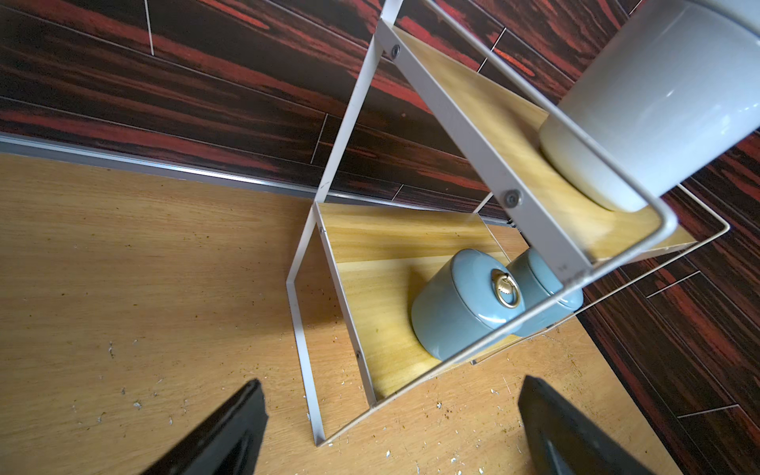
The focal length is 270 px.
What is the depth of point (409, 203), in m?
0.694
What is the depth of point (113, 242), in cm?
33.1
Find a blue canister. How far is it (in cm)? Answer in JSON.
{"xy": [468, 301], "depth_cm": 20.2}
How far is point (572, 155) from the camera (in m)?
0.143
